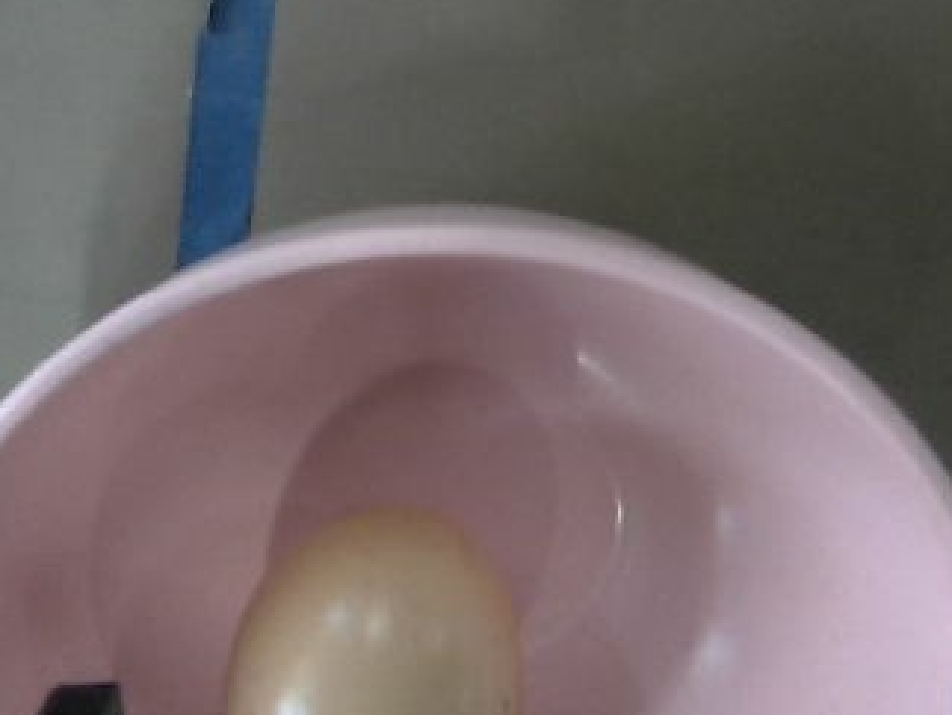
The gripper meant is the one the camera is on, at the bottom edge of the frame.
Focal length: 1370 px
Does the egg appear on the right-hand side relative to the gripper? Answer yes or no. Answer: No
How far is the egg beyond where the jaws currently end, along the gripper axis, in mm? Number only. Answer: 32
